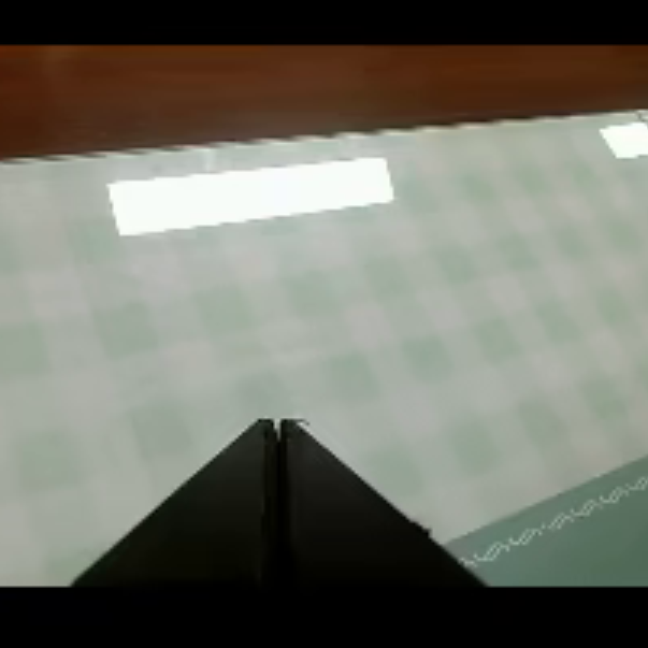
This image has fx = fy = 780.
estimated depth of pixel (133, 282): 559 mm
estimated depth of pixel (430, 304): 661 mm
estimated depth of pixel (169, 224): 598 mm
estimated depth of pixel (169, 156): 632 mm
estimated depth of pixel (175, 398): 524 mm
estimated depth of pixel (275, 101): 718 mm
